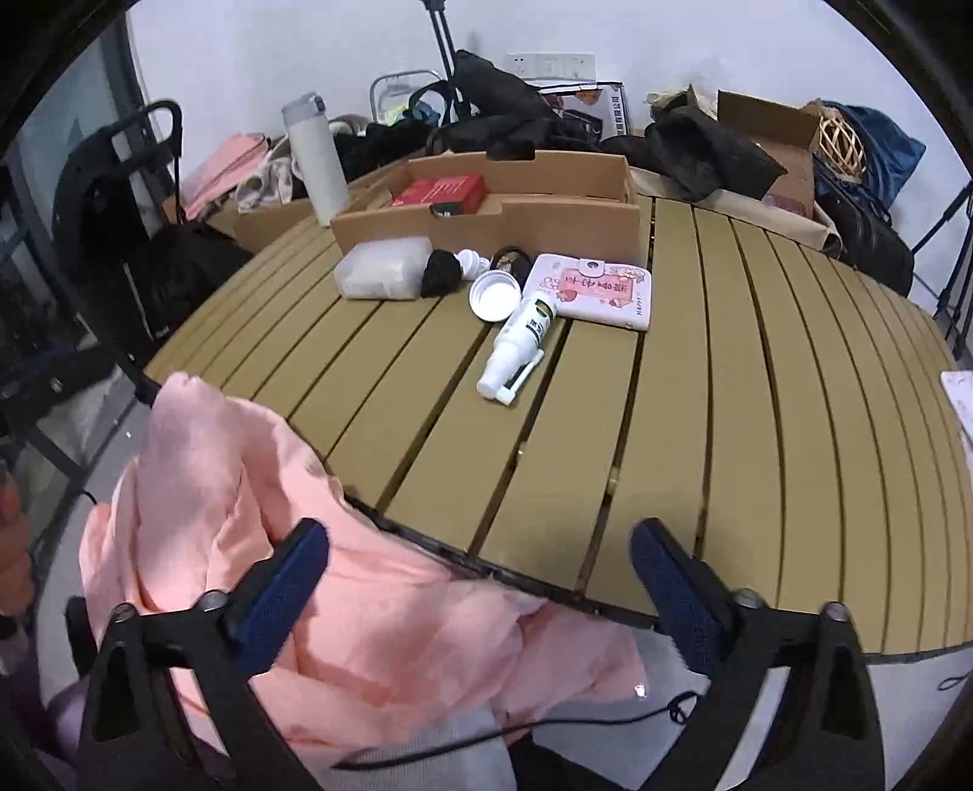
Width across the white spray bottle seen at (516, 344), please. Measure in centimetres.
about 3.6 centimeters
